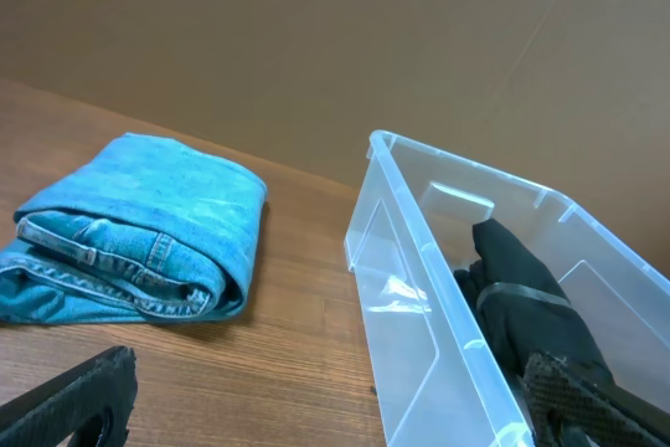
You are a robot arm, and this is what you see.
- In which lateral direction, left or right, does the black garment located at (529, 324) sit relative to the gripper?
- It's right for the black garment located at (529, 324).
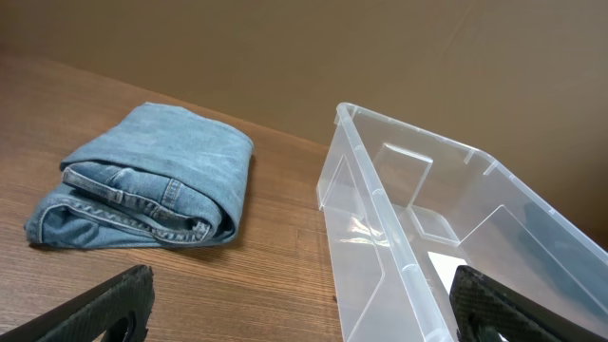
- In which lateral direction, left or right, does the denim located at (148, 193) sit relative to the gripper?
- It's left for the denim located at (148, 193).
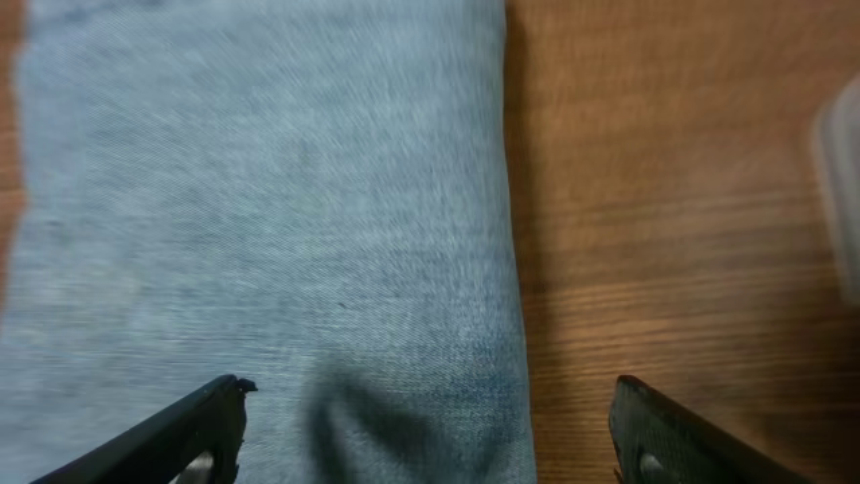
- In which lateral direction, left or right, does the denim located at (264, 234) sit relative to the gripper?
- It's left for the denim located at (264, 234).
